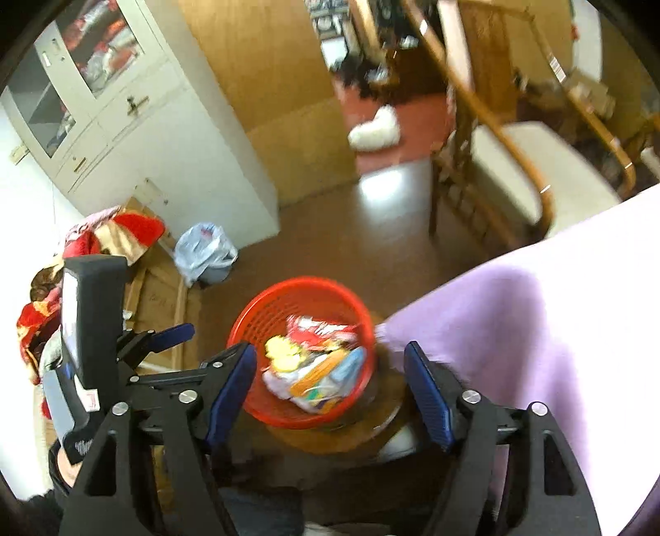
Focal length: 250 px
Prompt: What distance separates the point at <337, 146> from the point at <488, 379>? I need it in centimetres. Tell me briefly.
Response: About 146.2 centimeters, straight-line.

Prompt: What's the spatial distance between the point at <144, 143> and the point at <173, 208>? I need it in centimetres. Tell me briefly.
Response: That's roughly 35.2 centimeters.

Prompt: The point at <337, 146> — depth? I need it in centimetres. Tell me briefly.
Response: That's 135.8 centimeters.

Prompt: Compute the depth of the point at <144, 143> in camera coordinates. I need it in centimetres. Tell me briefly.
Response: Around 70.3 centimeters.

